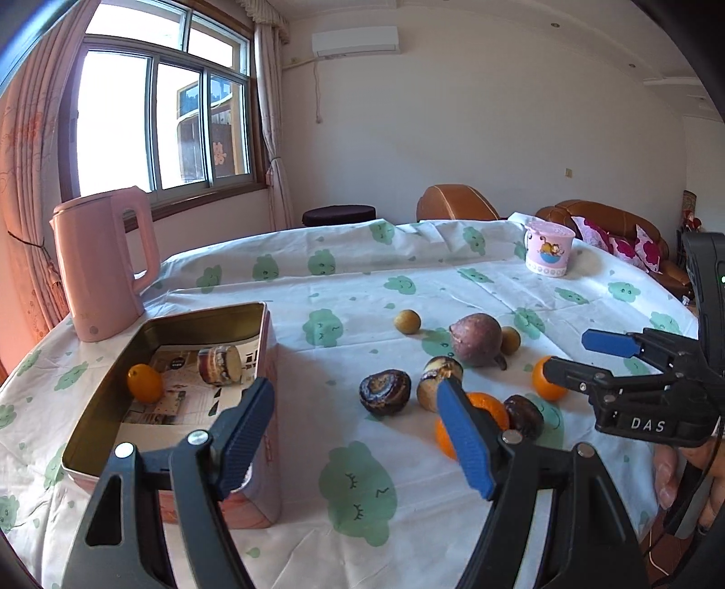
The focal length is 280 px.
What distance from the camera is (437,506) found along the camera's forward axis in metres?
0.12

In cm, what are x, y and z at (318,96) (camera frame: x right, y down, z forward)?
(-33.7, -198.5, 199.5)

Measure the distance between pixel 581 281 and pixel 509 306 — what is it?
230 millimetres

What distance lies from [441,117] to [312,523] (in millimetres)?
2725

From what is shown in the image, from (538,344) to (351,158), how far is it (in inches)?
97.72

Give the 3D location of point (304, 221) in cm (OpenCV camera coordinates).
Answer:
(-39.5, -69.9, 209.3)

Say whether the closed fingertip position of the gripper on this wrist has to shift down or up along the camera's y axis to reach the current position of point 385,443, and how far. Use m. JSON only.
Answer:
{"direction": "down", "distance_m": 0.054}

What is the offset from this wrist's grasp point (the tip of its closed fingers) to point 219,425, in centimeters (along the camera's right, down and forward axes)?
(-4.4, 0.3, -5.3)

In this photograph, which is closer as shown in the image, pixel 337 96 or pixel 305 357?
pixel 305 357

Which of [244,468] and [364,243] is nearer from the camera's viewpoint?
[244,468]

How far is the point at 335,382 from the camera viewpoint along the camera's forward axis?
0.741 feet

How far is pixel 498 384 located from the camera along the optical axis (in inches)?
8.16

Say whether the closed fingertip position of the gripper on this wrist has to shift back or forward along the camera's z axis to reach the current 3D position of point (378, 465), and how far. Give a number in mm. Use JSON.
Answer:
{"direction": "forward", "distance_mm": 23}

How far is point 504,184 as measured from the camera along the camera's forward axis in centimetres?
214.8

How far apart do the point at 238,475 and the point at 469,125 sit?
276.3 cm

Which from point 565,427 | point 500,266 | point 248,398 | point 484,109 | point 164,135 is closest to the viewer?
point 248,398

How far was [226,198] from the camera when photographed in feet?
5.41

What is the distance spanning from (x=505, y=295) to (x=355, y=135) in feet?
7.88

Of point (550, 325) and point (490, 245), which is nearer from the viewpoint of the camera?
point (550, 325)

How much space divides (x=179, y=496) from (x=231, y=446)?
0.083ft

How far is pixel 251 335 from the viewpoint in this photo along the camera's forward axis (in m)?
0.28

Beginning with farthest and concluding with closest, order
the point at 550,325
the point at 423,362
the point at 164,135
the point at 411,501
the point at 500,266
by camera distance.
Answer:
the point at 164,135, the point at 500,266, the point at 550,325, the point at 423,362, the point at 411,501

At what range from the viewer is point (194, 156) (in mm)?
1379

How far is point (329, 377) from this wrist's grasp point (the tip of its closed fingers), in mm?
106

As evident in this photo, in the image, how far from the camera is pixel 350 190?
240.8 cm

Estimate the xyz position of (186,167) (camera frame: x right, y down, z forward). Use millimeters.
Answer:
(-1055, -894, 1330)

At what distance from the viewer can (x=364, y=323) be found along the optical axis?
11.95 inches
